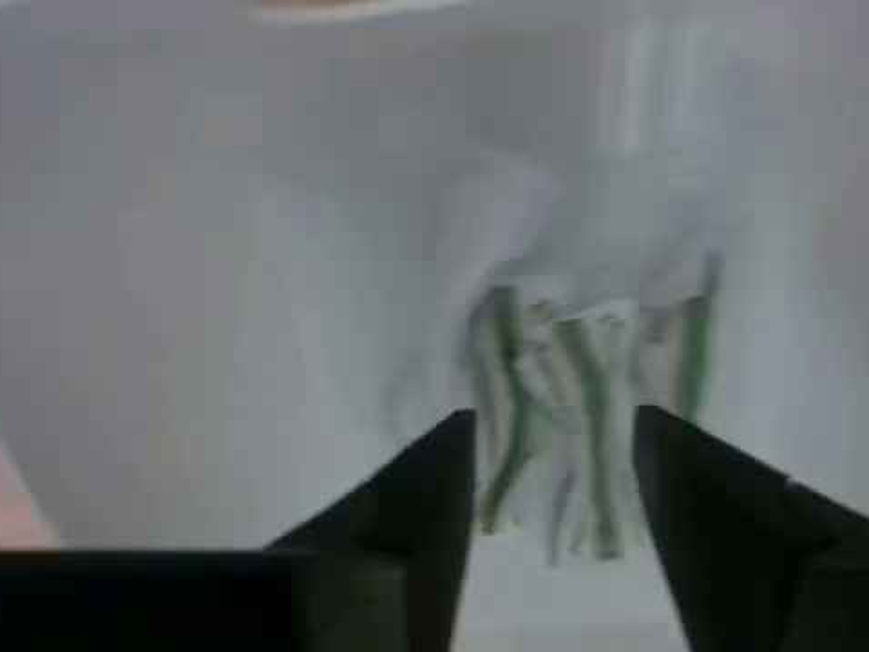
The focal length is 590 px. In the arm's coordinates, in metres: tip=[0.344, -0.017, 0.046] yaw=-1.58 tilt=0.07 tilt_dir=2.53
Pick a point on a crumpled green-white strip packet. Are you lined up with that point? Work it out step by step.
Crumpled green-white strip packet: at (576, 390)
Going straight down, the gripper lands at: (547, 339)
Gap right in the picture ≈ 0.008 m
Gap up in the picture ≈ -0.015 m
Picture right, in the arm's axes = (cos(yaw), sin(yaw)) = (cos(-1.58), sin(-1.58)) = (-0.009, -1.000)
Picture up, in the arm's axes = (-sin(yaw), cos(yaw)) = (1.000, -0.009)
Move = gap right × picture right + gap up × picture up = 0.008 × (-0.009, -1.000) + (-0.015) × (1.000, -0.009) = (-0.015, -0.008) m
Goal = tip + move = (0.344, -0.017) + (-0.015, -0.008) = (0.329, -0.025) m
Distance to move = √((-0.015)² + (-0.008)²) = 0.017 m
Lined up (within 0.02 m)? 0.017 < 0.02, so yes
